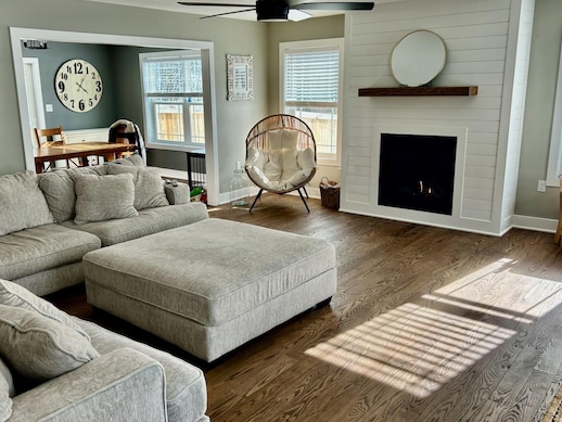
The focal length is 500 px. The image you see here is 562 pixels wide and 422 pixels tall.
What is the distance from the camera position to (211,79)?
6.22 meters

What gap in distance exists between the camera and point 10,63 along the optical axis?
4323 millimetres

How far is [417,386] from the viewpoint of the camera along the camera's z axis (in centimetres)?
257

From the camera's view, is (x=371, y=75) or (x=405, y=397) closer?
(x=405, y=397)

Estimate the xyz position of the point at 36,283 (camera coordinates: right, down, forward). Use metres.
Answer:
(-1.71, 0.51, 3.46)

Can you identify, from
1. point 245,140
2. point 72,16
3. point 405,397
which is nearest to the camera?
point 405,397

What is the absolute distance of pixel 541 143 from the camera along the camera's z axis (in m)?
5.11

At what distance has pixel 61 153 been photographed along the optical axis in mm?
5765

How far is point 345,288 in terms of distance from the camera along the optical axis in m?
3.81

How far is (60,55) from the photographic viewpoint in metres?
8.02

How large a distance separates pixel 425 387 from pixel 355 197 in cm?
367

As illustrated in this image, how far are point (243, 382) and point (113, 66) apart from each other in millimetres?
7731

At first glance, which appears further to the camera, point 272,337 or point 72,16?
point 72,16

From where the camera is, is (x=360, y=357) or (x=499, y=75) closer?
(x=360, y=357)

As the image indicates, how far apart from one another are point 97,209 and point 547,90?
14.3 ft

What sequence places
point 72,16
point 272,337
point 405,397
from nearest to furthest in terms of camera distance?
point 405,397, point 272,337, point 72,16

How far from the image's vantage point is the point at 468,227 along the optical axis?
209 inches

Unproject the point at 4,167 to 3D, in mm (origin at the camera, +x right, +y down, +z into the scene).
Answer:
(-2475, -389, 4411)

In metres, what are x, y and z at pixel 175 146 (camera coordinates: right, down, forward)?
(-1.79, -1.08, 8.43)

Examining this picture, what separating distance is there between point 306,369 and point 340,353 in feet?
0.86

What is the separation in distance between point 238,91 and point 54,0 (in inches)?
102

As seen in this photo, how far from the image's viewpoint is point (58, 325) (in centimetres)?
157

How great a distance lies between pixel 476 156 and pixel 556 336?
2.45 metres
